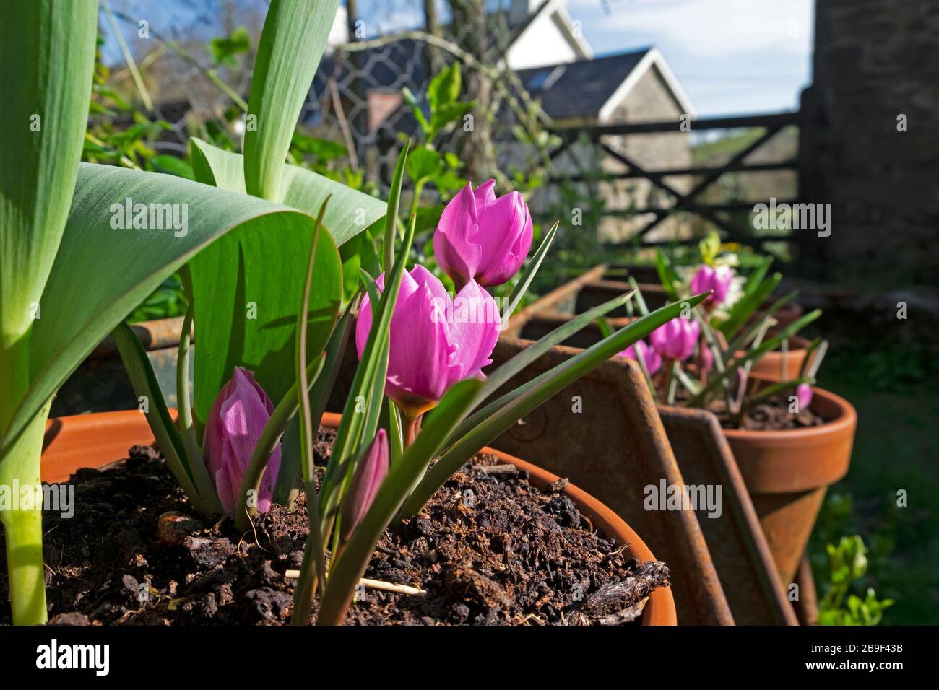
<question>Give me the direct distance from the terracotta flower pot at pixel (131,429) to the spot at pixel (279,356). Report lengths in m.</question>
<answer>0.093</answer>
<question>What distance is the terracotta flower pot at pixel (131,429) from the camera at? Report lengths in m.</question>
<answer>0.415</answer>
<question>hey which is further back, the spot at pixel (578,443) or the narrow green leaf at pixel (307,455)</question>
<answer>spot at pixel (578,443)</answer>
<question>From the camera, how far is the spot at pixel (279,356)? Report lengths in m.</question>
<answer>0.354</answer>
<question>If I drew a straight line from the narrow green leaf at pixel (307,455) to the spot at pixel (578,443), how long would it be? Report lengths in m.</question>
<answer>0.201</answer>
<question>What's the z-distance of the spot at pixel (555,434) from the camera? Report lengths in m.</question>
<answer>0.477</answer>
